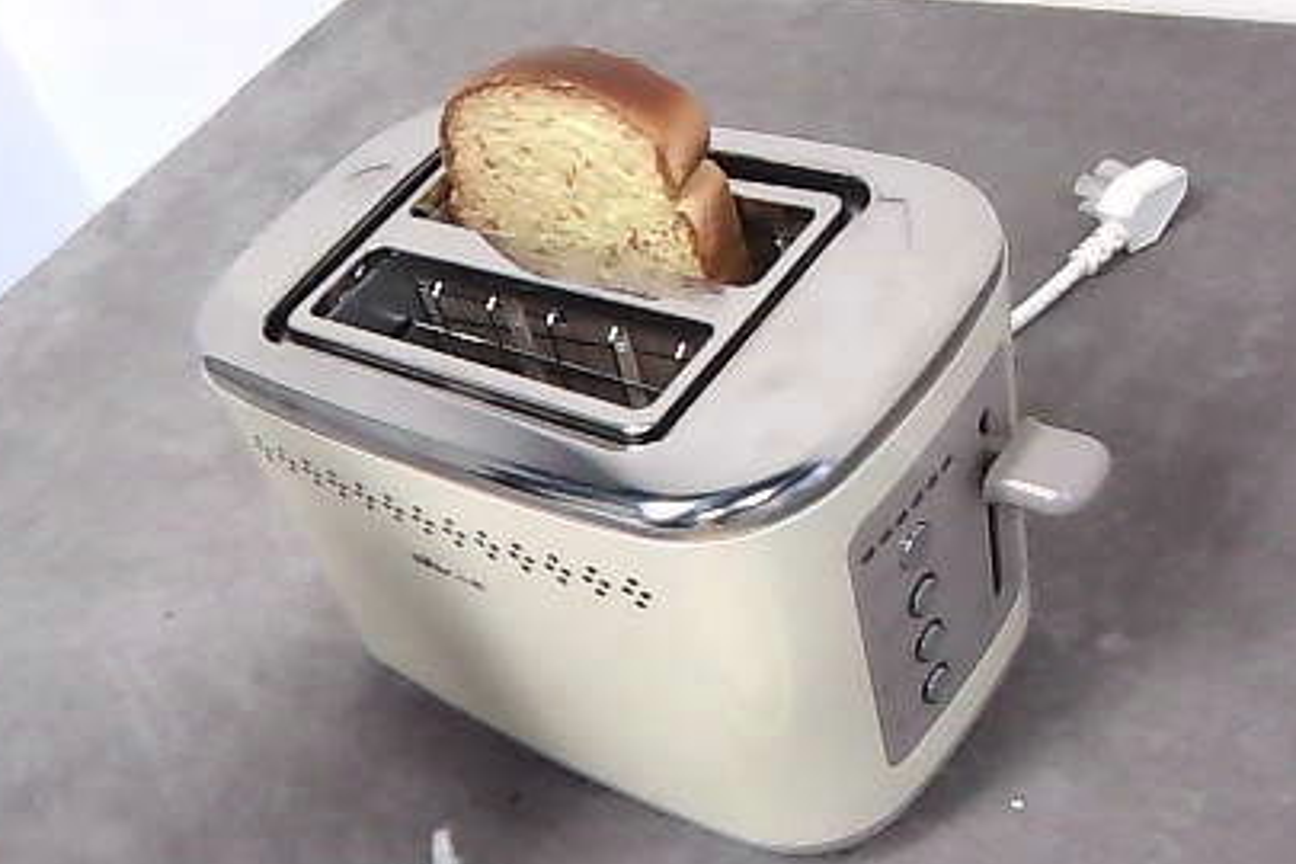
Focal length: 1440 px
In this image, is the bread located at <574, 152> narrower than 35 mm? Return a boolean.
false

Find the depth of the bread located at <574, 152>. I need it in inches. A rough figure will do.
17

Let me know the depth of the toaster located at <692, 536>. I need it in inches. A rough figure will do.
14

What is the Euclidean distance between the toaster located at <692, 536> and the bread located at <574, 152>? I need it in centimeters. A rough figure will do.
14

